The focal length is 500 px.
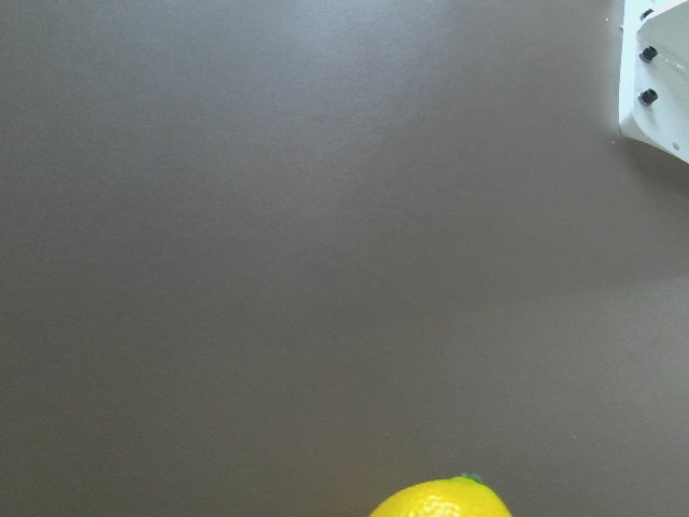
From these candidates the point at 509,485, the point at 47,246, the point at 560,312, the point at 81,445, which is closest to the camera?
the point at 81,445

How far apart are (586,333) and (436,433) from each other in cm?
10.9

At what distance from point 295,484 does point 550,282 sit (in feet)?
0.56

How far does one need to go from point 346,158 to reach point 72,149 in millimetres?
125

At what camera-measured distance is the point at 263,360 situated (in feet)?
0.65

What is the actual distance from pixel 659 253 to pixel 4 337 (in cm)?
34.6

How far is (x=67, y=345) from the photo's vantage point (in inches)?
6.93

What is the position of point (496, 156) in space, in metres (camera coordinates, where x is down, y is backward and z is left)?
(-0.063, -0.300, -0.091)

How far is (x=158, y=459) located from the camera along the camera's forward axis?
0.17m

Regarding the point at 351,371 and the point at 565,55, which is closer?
the point at 351,371

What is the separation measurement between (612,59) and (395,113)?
233 mm

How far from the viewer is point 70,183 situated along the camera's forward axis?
0.20 m

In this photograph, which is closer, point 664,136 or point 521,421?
point 521,421

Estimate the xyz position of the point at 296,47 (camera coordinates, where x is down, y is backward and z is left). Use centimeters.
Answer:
(-12.0, -28.2, 2.7)

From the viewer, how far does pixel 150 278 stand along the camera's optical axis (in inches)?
7.73

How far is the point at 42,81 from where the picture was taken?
218 millimetres

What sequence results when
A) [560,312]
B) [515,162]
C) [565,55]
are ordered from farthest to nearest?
1. [565,55]
2. [515,162]
3. [560,312]

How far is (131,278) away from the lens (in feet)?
0.64

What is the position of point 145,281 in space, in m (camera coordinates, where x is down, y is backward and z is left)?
(0.008, -0.195, 0.078)

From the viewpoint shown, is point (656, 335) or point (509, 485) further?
point (656, 335)

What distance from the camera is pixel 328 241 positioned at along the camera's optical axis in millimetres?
232

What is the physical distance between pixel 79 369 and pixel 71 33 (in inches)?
6.33

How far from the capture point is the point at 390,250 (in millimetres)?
242
